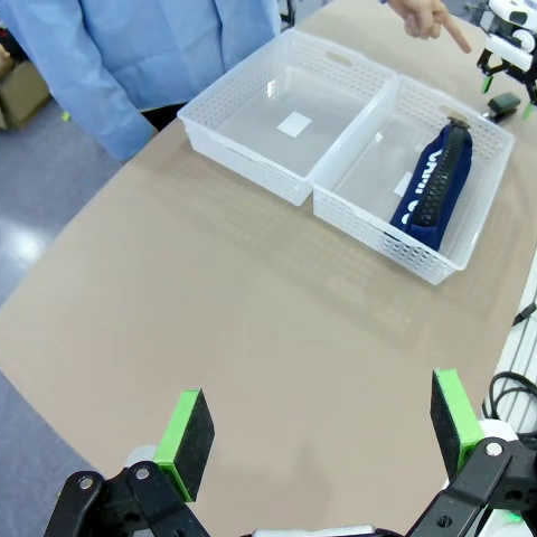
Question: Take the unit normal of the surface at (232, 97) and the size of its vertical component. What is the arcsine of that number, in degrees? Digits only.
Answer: 13

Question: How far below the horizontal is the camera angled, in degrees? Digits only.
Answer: 64

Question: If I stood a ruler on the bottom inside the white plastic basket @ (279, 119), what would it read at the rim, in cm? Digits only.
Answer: 7.3

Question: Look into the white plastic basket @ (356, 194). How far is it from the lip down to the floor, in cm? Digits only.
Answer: 7.1

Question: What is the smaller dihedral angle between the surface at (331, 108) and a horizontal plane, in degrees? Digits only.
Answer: 1

